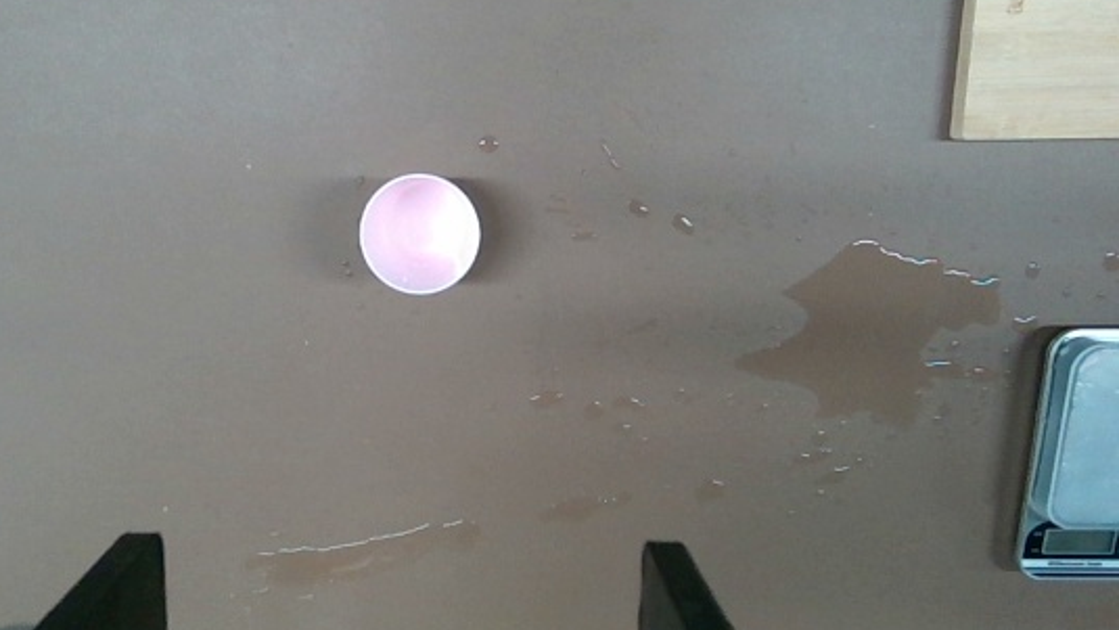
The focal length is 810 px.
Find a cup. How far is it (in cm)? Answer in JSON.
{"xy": [419, 235], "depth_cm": 54.0}
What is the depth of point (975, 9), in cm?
54.8
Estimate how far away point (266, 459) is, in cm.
63.9
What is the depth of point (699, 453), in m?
0.632
